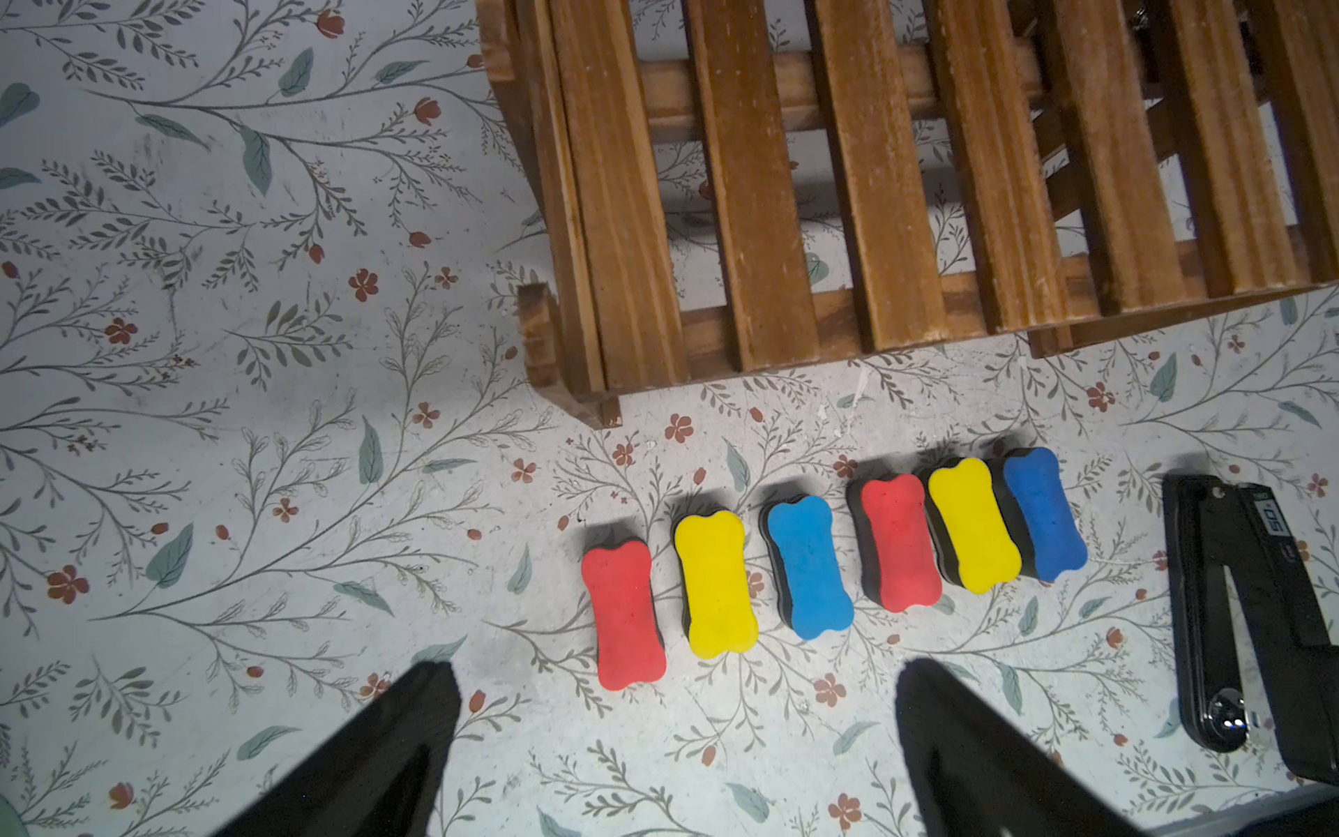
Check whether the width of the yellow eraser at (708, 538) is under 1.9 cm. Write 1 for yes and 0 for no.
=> 0
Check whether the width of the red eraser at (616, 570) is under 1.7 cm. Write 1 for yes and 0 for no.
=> 0
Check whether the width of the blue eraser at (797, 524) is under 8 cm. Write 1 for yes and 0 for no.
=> 1
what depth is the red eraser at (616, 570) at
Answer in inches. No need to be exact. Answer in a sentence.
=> The camera sees the red eraser at (616, 570) at a depth of 10 in.
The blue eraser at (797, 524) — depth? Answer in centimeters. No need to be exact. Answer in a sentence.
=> The estimated depth of the blue eraser at (797, 524) from the camera is 26 cm.
